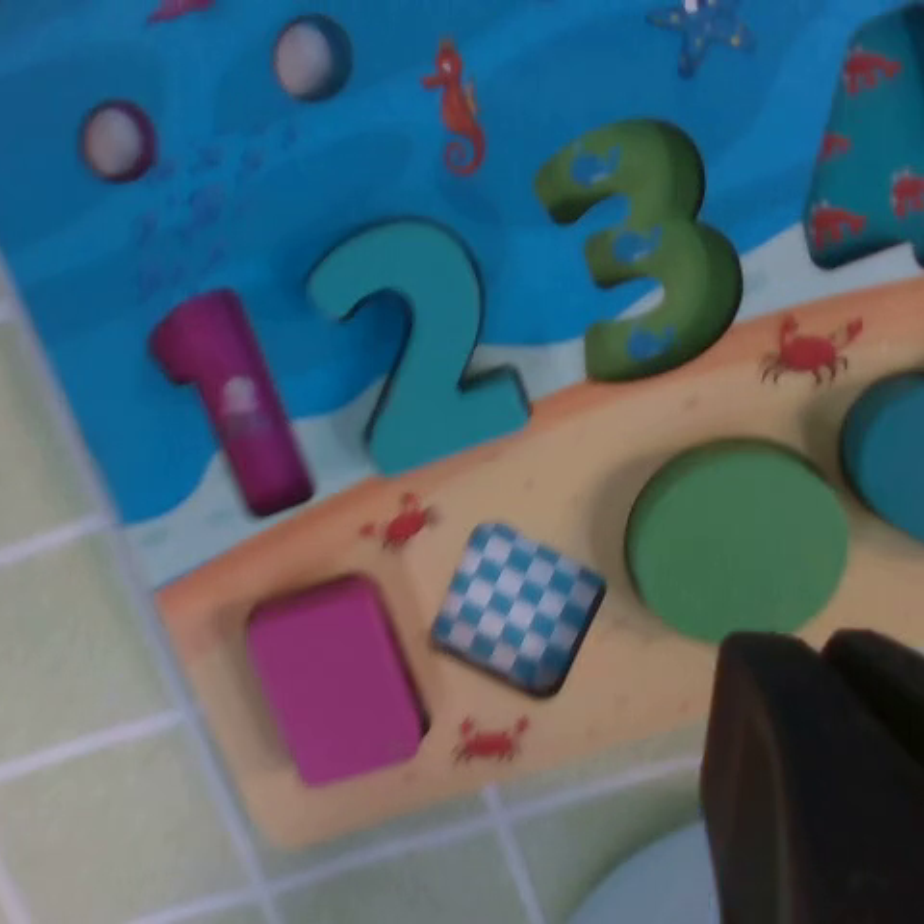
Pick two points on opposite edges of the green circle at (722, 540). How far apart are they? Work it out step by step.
Physical size ≈ 3.5 cm
Endpoints: (626, 554), (848, 524)
Size in the image = √((848 - 626)² + (554 - 524)²) = 224 px
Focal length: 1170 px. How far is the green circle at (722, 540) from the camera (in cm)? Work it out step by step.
Distance from the camera = focal length × physical size / size in the image = 1170 × 3.5 / 224 = 18.3 cm
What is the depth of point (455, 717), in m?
0.209
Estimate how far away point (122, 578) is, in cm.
21.3
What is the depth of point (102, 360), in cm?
19.7
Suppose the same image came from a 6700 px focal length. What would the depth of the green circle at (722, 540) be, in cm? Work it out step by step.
Distance from the camera = focal length × physical size / size in the image = 6700 × 3.5 / 224 = 104.7 cm
